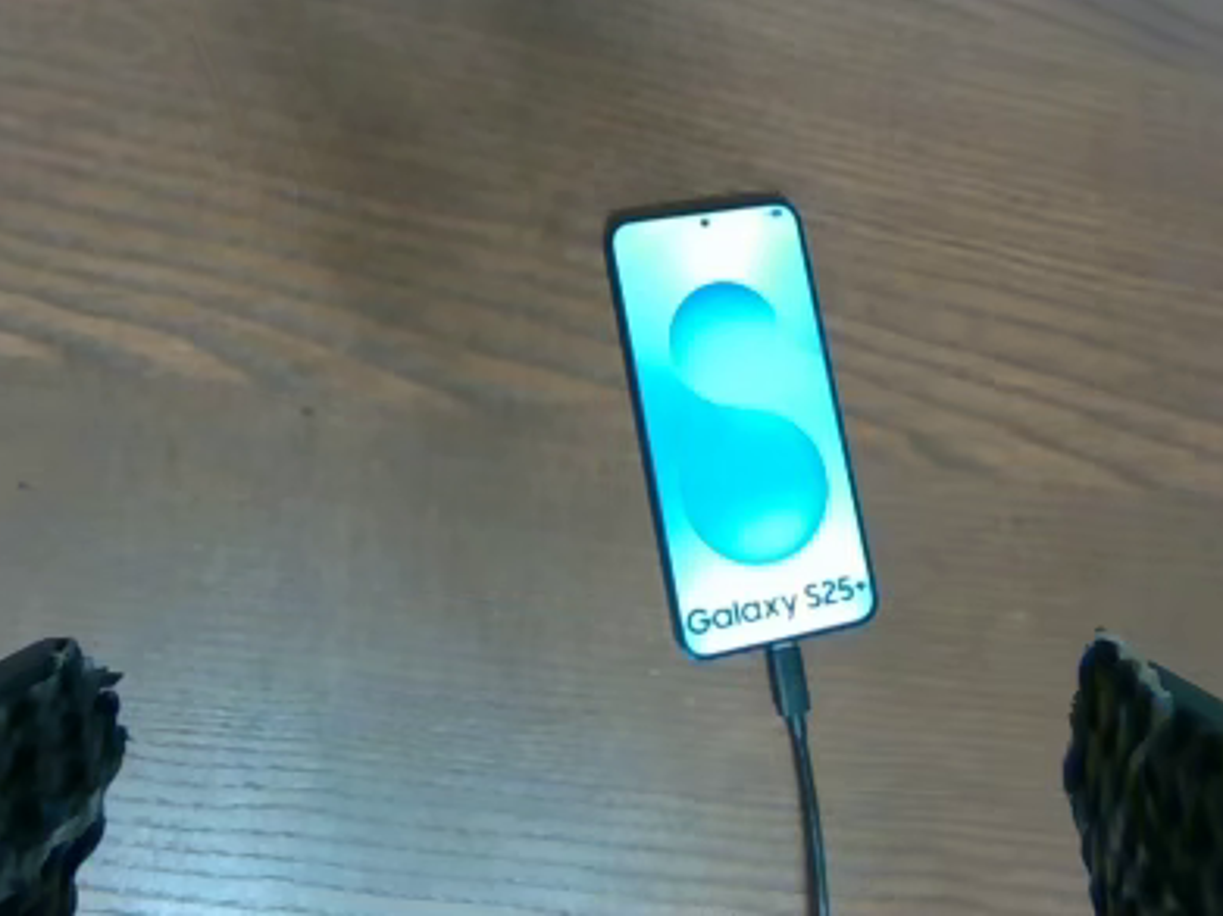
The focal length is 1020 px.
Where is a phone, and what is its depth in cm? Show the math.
Location: (764, 551)
Opposite edges: (701, 204), (780, 641)
Size in the image = sqrt((780 - 701)^2 + (641 - 204)^2) = 444 px
Actual size ≈ 15.8 cm
Distance from the camera = focal length * actual size / size in the image = 1020 * 15.8 / 444 = 36.3 cm
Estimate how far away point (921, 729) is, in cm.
37.0
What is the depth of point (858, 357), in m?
0.388
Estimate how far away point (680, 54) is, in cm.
39.1
